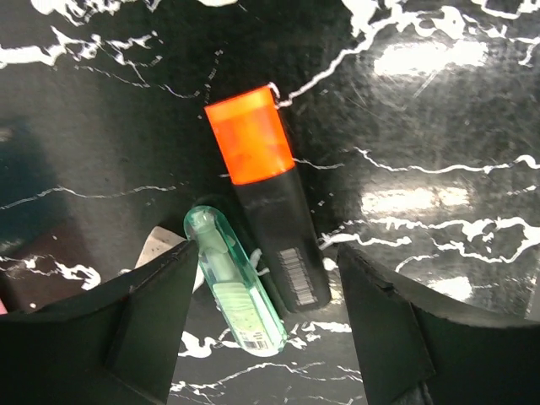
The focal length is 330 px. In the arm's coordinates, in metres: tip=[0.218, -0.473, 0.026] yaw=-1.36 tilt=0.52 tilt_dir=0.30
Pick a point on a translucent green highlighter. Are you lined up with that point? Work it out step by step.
Translucent green highlighter: pixel (236, 286)
Where the gripper would land: (266, 248)
Gap right in the image ≈ -0.013 m
Gap up in the image ≈ -0.018 m
Image right, in the arm's axes = (cos(yaw), sin(yaw)) = (cos(-1.36), sin(-1.36)) = (0.209, -0.978)
Image up, in the arm's axes = (-sin(yaw), cos(yaw)) = (0.978, 0.209)
Move = gap right * image right + gap up * image up = -0.013 * (0.209, -0.978) + (-0.018) * (0.978, 0.209) = (-0.020, 0.009) m
Target = tip + move = (0.218, -0.473) + (-0.020, 0.009) = (0.198, -0.464) m
Length of the move = sqrt((-0.020)^2 + 0.009^2) = 0.022 m
Lined up (within 0.02 m)? 0.022 >= 0.02, so no
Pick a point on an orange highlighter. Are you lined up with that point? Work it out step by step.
Orange highlighter: pixel (268, 211)
Where the gripper would land: (266, 248)
Gap right in the image ≈ 0.001 m
Gap up in the image ≈ 0.019 m
Image right, in the arm's axes = (cos(yaw), sin(yaw)) = (cos(-1.36), sin(-1.36)) = (0.209, -0.978)
Image up, in the arm's axes = (-sin(yaw), cos(yaw)) = (0.978, 0.209)
Move = gap right * image right + gap up * image up = 0.001 * (0.209, -0.978) + 0.019 * (0.978, 0.209) = (0.019, 0.003) m
Target = tip + move = (0.218, -0.473) + (0.019, 0.003) = (0.237, -0.470) m
Length of the move = sqrt(0.019^2 + 0.003^2) = 0.019 m
Lined up (within 0.02 m)? 0.019 < 0.02, so yes
